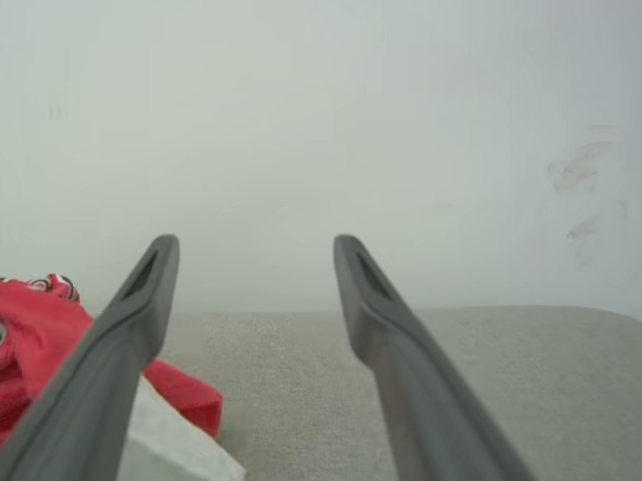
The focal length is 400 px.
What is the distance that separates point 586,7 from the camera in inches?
20.44

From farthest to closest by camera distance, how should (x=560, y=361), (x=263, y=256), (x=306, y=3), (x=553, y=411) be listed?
(x=263, y=256)
(x=306, y=3)
(x=560, y=361)
(x=553, y=411)

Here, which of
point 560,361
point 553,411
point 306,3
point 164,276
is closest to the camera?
point 164,276

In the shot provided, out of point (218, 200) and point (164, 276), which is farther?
point (218, 200)

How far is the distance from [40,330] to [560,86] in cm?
63.3

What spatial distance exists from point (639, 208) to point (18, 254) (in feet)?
3.15

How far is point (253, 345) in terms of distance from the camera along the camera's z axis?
38.9 cm

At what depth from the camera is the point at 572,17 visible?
1.712 feet

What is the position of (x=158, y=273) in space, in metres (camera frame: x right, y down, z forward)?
(-0.038, 0.008, 0.088)

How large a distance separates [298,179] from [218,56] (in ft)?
0.67

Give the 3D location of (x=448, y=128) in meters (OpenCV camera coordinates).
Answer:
(0.169, -0.152, 0.560)

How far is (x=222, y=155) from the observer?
21.71 inches

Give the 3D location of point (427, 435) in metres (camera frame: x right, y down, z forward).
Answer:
(0.016, 0.031, 0.066)

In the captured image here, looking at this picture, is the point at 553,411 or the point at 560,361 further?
the point at 560,361

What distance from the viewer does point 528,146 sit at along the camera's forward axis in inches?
22.61

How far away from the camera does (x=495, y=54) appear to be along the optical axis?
0.53 meters

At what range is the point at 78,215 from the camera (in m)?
0.57

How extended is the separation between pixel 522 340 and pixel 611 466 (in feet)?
0.47

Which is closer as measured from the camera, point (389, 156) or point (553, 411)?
point (553, 411)

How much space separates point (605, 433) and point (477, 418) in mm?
306

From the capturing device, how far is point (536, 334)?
0.42m

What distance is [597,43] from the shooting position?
0.54 meters

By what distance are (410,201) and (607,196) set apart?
0.889 ft
